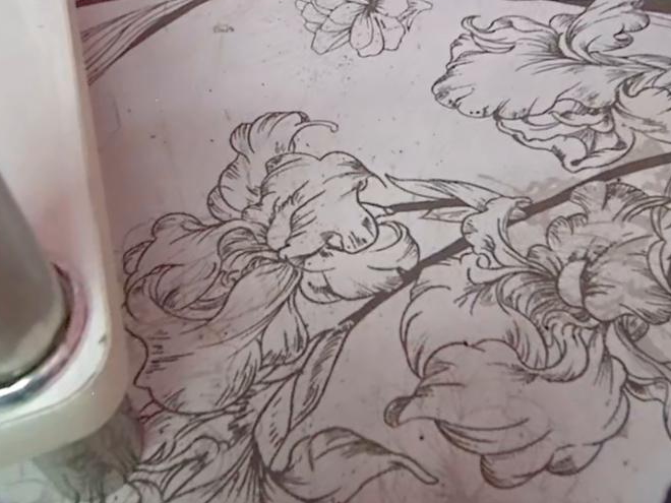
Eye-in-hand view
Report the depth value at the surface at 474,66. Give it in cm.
Depth: 25.9 cm.
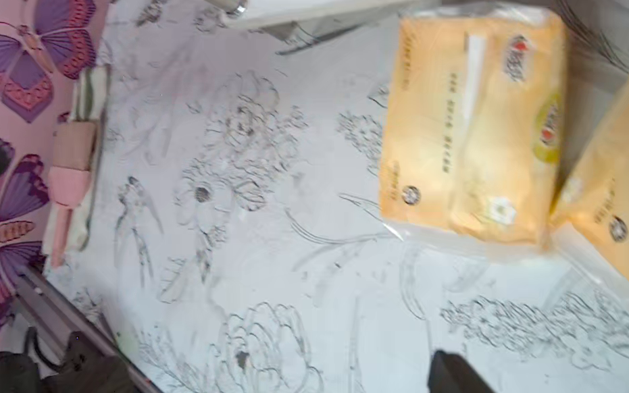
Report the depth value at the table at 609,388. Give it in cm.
Depth: 25.9 cm.
